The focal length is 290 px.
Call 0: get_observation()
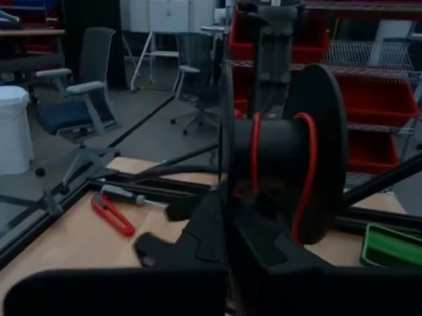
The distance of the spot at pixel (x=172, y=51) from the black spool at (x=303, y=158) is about 541 cm.
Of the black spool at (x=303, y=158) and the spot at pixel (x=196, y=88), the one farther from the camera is the spot at pixel (x=196, y=88).
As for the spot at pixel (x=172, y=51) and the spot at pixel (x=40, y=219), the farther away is the spot at pixel (x=172, y=51).
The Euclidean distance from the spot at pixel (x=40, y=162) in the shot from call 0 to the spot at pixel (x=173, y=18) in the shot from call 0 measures 343 cm.
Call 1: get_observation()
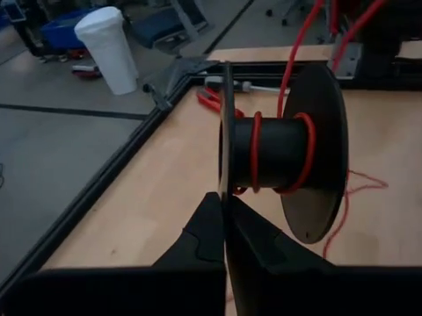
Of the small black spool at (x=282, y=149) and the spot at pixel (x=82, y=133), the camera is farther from the spot at pixel (x=82, y=133).
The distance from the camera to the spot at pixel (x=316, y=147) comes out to 11 cm.
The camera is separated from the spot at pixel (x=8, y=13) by 333 cm.
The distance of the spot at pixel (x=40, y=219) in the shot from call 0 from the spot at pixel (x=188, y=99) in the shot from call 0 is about 268 cm.
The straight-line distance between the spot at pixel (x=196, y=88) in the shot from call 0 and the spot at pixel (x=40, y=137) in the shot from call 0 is 171 cm.
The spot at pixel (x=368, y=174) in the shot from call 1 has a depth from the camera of 37 cm.
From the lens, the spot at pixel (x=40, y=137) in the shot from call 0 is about 288 cm away.
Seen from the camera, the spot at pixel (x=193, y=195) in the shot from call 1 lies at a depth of 41 cm.
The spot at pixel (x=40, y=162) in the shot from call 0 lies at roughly 240 cm from the camera.
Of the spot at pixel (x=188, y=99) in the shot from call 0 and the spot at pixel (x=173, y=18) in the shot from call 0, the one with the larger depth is the spot at pixel (x=173, y=18) in the shot from call 0.
